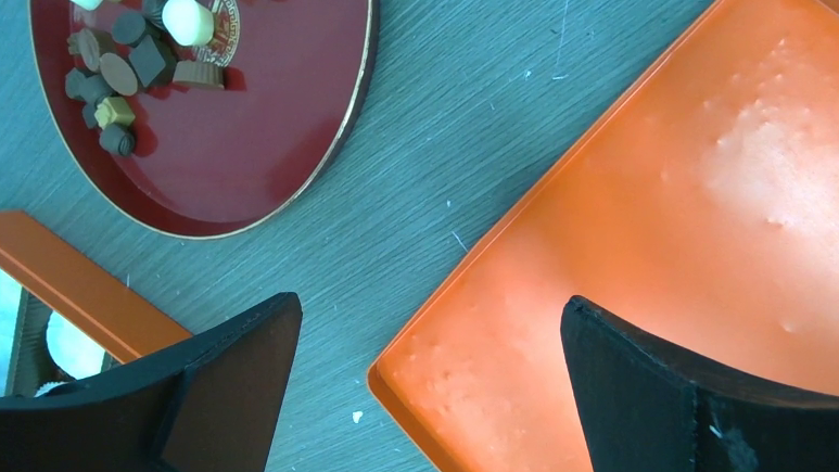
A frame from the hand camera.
**Estimate how much forward motion is left before the fingertips come level with the orange box seen at (708, 216). Tell me briefly.**
Around 3.4 in forward.

**Tell me whether the orange box seen at (708, 216) is left or right of the end effector. Answer in a sentence.**
That's right.

**What distance is the chocolate seen at (196, 74) from the robot's fingertips? Tell me briefly.**
Something like 10.4 in.

**Distance the end effector must still advance to draw even with the round red plate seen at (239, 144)? Tell me briefly.**
About 7.6 in along the axis.

**can u tell if the round red plate is left or right of gripper
Tell me briefly.**
Should be left.

